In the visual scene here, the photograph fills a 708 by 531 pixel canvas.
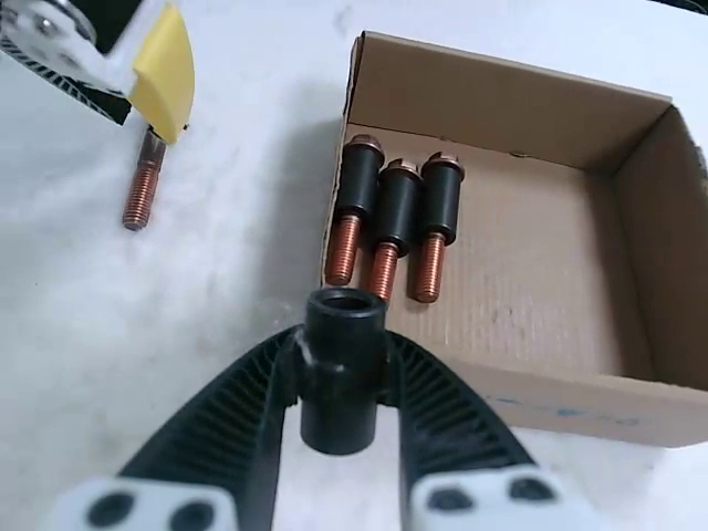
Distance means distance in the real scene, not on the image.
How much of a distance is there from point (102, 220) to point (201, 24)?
0.438 feet

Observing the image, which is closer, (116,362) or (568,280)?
(116,362)

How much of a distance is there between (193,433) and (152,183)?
143mm

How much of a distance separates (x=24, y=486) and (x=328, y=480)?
0.301ft

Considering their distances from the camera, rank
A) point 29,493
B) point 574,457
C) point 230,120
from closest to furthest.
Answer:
point 29,493, point 574,457, point 230,120

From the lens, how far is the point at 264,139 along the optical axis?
0.235 meters

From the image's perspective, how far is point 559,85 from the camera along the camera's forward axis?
21.9cm

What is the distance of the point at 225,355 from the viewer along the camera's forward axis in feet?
0.592

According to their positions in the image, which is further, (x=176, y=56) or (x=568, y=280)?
(x=568, y=280)

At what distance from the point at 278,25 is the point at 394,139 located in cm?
10.2

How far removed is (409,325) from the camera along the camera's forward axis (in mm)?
197

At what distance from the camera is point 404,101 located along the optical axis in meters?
0.232

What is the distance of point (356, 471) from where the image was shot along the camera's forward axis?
0.168 metres

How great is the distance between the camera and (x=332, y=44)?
0.915 ft

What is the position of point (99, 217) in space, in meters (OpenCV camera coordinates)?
(-0.106, -0.019, 0.200)

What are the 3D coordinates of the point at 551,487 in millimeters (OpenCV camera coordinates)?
(29, 34, 77)

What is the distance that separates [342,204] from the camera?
8.03 inches

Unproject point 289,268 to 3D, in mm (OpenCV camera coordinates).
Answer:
(-31, 1, 203)

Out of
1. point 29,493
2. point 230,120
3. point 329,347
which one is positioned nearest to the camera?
point 329,347

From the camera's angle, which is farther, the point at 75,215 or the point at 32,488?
the point at 75,215

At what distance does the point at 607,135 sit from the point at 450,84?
0.266ft

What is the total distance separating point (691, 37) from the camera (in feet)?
1.177
